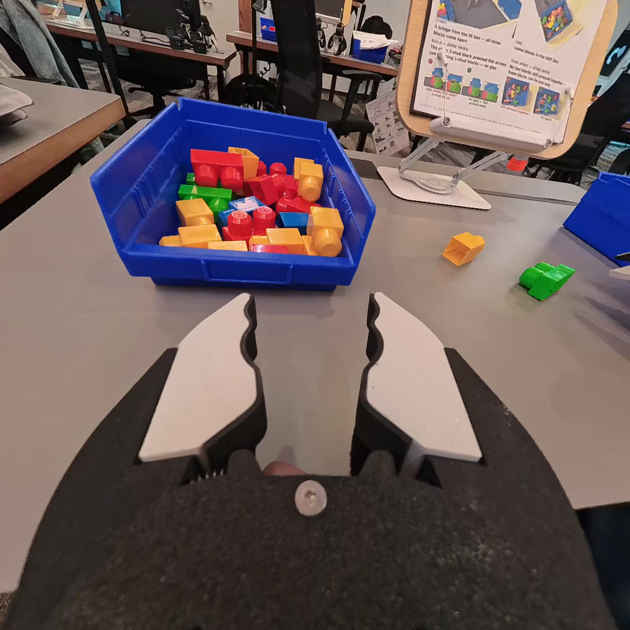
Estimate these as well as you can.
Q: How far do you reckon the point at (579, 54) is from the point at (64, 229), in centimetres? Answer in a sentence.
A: That's roughly 77.9 cm.
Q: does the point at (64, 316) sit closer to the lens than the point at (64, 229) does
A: Yes.
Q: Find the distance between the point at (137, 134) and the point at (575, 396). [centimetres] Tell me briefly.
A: About 48.6 cm.
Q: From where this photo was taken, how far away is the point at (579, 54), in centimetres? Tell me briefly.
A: Close to 41.9 cm.
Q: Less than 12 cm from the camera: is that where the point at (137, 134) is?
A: No.
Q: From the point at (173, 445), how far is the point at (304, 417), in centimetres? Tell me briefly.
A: Best guess: 14.7 cm.
